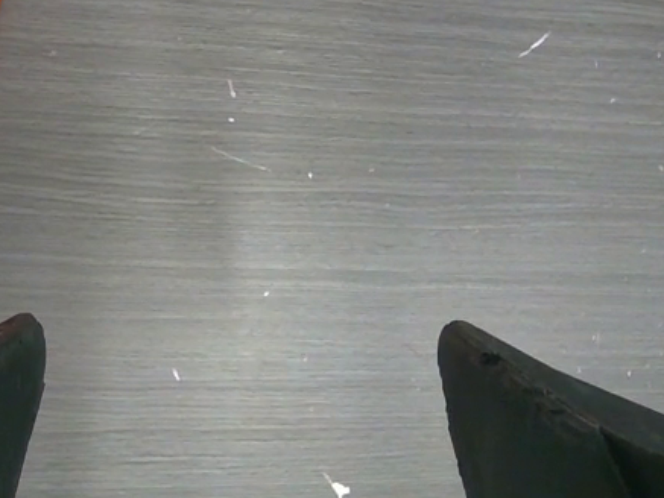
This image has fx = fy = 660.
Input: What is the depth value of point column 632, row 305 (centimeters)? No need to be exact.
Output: approx. 44 cm
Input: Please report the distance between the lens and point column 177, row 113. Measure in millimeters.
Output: approx. 360 mm
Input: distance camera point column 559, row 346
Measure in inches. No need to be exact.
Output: approx. 17 in
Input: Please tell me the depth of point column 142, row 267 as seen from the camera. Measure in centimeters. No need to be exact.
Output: approx. 36 cm
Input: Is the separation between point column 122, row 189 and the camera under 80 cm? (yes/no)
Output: yes
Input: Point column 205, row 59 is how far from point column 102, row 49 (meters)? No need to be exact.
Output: approx. 0.06 m
